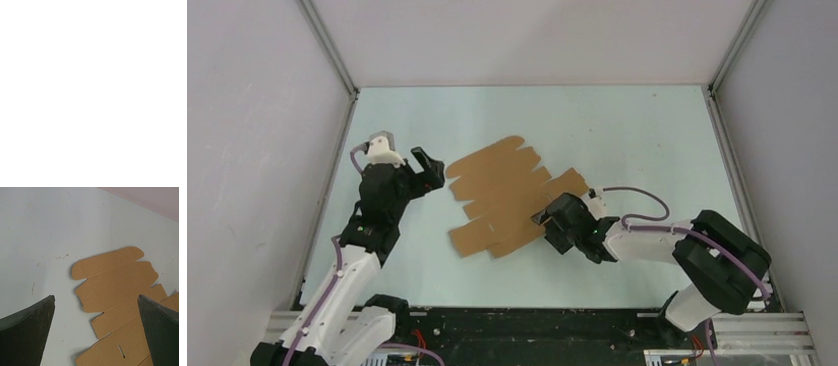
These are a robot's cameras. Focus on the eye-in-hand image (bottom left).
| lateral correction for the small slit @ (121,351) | Right. |
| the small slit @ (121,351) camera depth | 33 centimeters. |
